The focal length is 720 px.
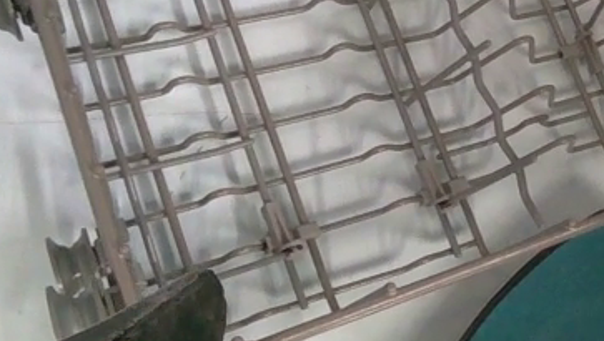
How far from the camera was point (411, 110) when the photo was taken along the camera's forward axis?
1.277 ft

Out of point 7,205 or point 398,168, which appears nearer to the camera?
point 7,205

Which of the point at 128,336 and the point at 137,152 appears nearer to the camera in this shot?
the point at 128,336

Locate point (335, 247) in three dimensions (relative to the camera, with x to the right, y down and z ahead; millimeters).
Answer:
(18, 38, 360)

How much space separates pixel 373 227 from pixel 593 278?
0.122 m

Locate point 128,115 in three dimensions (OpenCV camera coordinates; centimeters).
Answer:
(-7.9, -2.5, 35.9)

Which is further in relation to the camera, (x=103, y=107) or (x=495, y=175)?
(x=495, y=175)

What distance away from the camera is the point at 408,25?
40.3 cm

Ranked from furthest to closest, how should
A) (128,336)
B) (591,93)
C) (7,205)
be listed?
(591,93) > (7,205) > (128,336)

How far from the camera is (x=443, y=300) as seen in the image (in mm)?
363

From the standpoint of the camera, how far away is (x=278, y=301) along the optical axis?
34.7 cm

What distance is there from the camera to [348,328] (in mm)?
350

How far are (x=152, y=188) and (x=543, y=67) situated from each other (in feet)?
0.756

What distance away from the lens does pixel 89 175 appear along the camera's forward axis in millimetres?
264

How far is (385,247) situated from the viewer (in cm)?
36.5

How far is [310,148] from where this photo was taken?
373 millimetres

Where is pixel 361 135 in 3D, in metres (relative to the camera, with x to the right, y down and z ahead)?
(0.033, -0.018, 0.380)

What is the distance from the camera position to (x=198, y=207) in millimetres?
353

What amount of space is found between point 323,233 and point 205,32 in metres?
0.117

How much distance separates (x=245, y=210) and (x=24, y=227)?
0.095m

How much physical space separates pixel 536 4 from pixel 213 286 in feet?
1.115

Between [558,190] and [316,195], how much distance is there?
0.140m

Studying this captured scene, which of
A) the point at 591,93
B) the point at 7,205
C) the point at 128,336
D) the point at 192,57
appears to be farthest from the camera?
the point at 591,93
